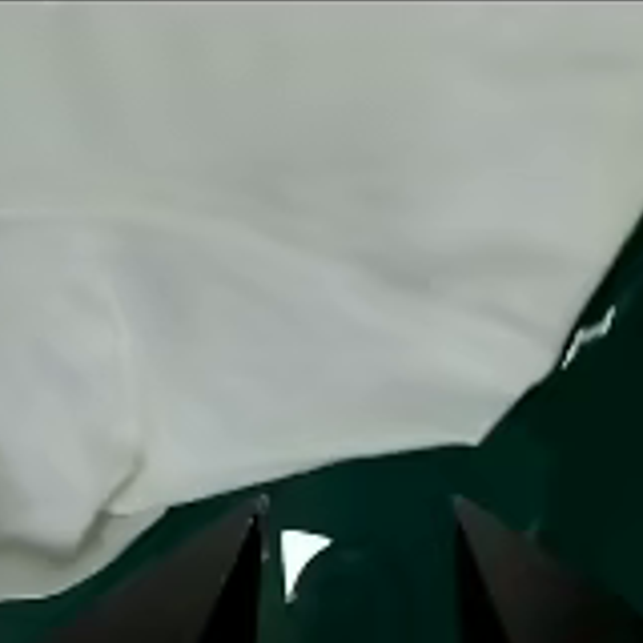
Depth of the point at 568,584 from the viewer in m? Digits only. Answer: 0.124
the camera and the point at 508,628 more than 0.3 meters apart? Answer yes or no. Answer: no
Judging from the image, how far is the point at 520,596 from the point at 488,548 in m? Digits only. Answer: 0.018
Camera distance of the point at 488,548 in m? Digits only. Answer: 0.139
